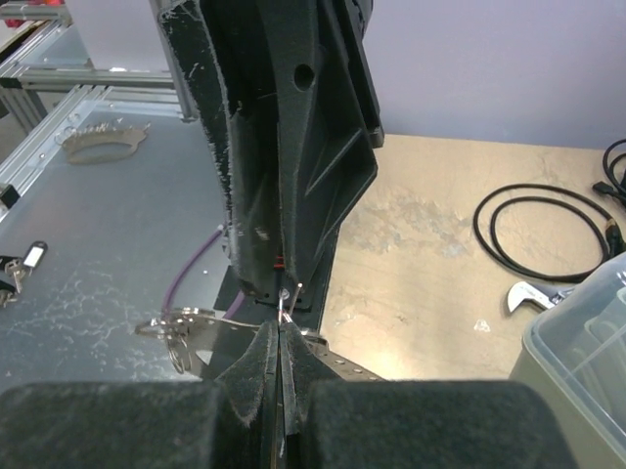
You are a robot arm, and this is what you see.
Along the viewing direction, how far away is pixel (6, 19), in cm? It's 122.8 centimetres away.
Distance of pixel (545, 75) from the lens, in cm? Approximately 62.8 centimetres.
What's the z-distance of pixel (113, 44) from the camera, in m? Roughly 0.872 metres from the viewpoint.
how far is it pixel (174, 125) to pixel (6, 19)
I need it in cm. Roughly 94.9 centimetres in a straight line.
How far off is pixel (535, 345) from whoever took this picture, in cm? It's 35.5 centimetres away.
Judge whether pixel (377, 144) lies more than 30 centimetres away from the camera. No
